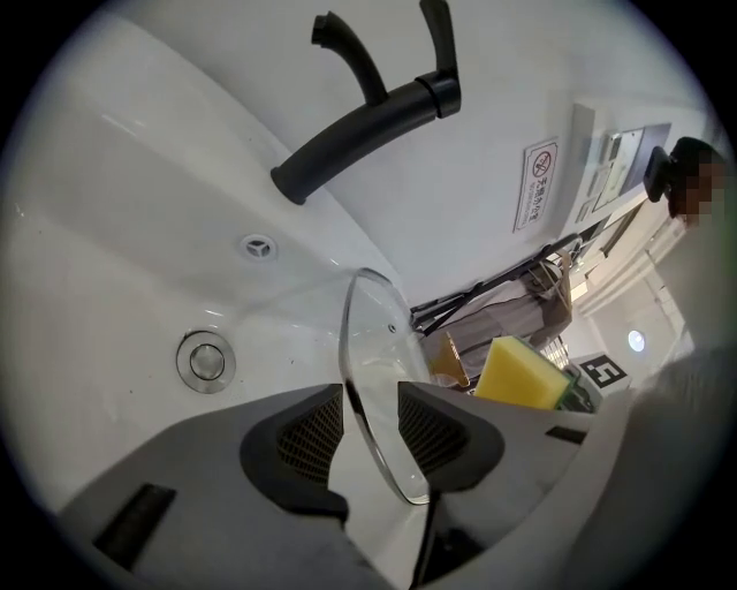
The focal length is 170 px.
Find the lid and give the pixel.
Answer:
(375,345)

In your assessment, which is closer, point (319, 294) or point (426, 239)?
point (319, 294)

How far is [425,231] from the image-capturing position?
13.17 inches

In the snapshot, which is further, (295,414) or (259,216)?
(259,216)

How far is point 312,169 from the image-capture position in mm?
128

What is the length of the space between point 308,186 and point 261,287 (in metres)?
0.111

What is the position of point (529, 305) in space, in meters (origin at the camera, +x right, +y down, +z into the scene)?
(0.713, 0.041, 0.610)

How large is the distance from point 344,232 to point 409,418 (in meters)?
0.219

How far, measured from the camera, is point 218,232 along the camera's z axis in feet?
0.335

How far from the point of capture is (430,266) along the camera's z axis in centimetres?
43.7

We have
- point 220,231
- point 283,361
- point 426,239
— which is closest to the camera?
point 220,231

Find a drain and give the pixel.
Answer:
(205, 360)

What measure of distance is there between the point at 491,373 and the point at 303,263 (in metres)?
0.205

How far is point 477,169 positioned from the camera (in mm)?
239

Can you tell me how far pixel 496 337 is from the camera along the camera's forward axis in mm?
665

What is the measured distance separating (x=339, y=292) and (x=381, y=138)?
170 millimetres

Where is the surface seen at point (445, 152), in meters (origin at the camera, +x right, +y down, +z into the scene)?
(0.117, -0.222, 0.209)

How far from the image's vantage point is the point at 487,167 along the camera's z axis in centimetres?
23.5

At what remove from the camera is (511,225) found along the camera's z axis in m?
0.372
